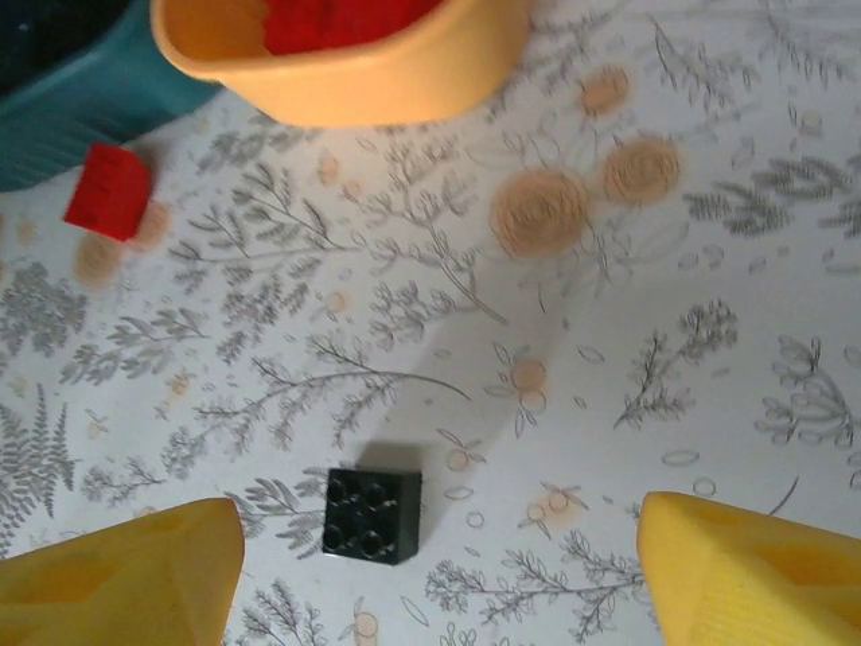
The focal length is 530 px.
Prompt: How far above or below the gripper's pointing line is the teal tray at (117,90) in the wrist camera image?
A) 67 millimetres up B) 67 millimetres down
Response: A)

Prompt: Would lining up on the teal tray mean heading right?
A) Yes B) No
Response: B)

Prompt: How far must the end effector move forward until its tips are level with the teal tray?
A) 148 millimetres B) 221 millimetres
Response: B)

